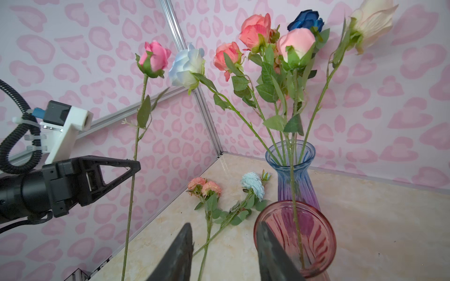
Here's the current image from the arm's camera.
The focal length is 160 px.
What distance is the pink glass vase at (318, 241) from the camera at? ~21 centimetres
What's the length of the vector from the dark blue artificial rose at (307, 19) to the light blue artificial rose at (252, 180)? ~43 centimetres
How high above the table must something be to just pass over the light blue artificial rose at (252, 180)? ~7 centimetres
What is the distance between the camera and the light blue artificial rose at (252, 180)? ~53 centimetres
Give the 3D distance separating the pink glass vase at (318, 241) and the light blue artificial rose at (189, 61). ~33 centimetres
